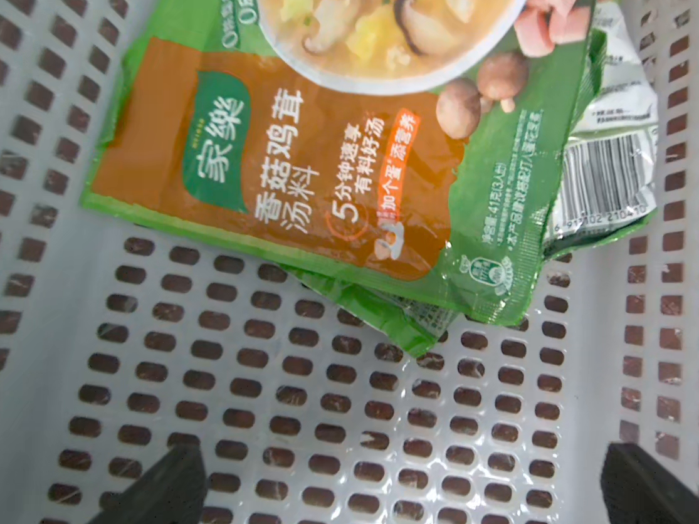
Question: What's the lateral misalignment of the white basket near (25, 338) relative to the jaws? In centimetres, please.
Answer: 12cm to the left.

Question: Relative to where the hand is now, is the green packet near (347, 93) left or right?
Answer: Left.

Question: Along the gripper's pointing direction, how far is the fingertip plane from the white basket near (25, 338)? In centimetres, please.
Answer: ~4cm.

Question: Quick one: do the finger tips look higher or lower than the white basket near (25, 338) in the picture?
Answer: Lower.

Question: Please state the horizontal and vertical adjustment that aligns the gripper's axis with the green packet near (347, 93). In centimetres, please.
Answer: 2cm to the left, 6cm up.

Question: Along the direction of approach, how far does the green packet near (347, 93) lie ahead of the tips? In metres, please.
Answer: ~0.08m.

